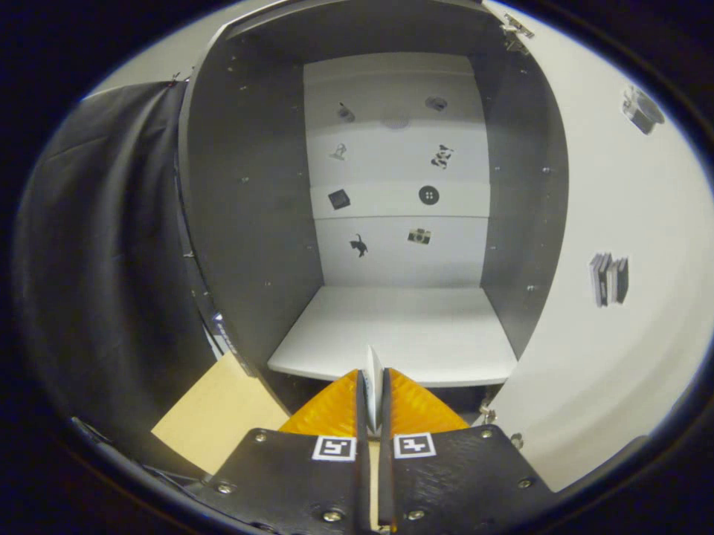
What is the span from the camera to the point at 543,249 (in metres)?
0.209

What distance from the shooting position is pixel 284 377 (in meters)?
0.331

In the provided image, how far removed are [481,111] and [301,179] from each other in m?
0.371

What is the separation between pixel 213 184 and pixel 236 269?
112 mm

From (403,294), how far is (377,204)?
19.7cm

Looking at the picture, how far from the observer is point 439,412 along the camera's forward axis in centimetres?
8.4

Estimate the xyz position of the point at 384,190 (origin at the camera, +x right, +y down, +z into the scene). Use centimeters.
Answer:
(5.0, -16.4, 42.9)

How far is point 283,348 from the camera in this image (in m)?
0.315

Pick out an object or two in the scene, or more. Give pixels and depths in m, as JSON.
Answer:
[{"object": "grey-walled cabinet", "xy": [250, 200], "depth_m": 0.277}]

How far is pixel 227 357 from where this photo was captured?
71.5cm

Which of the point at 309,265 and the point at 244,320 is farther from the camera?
the point at 309,265

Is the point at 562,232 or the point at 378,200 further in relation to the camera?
the point at 378,200

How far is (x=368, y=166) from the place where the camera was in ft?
1.365

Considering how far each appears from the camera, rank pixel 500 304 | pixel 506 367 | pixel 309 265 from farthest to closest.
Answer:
1. pixel 309 265
2. pixel 500 304
3. pixel 506 367

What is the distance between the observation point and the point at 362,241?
48.1 centimetres

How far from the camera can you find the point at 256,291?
293 mm

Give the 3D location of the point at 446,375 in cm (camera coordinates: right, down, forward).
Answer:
(10.2, 14.3, 24.2)

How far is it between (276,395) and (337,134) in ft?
1.707
